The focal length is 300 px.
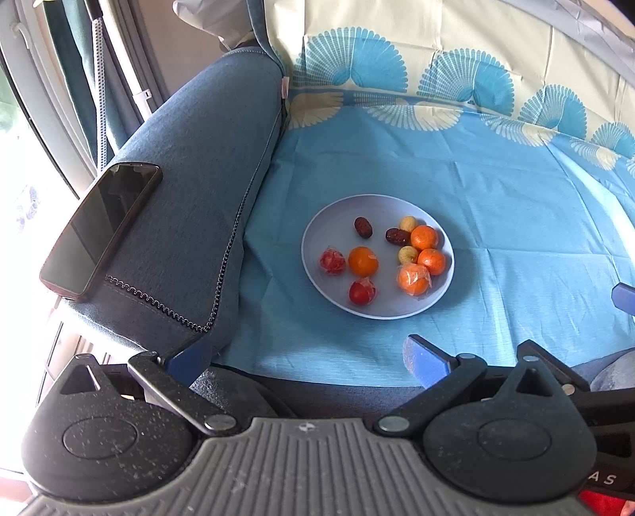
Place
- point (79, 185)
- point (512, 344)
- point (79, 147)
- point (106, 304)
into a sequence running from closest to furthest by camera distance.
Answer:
point (106, 304), point (512, 344), point (79, 147), point (79, 185)

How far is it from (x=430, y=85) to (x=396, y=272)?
507 mm

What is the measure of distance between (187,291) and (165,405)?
0.710ft

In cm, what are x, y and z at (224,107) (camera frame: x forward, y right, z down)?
(39.9, -13.3, -24.5)

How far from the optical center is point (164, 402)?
0.07 m

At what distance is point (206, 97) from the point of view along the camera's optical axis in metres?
0.40

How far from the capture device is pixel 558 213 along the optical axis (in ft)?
1.34

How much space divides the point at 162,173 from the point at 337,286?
24.2cm

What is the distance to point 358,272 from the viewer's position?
13.98 inches

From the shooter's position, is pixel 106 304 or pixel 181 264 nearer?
pixel 106 304

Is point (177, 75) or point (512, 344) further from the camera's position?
point (177, 75)

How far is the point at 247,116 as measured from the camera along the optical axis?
1.441 ft

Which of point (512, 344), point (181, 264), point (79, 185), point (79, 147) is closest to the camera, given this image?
point (181, 264)

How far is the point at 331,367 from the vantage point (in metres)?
0.30

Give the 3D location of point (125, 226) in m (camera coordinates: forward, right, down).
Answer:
(0.230, -0.168, -0.035)

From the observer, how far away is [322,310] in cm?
34.1

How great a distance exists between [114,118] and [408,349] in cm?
89.4

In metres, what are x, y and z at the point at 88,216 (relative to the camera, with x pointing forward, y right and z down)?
(0.230, -0.219, -0.048)

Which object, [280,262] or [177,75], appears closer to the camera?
[280,262]

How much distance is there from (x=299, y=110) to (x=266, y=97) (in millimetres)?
152

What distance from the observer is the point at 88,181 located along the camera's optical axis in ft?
2.79

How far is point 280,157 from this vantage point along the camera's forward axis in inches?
21.26

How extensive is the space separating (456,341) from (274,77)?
602 mm
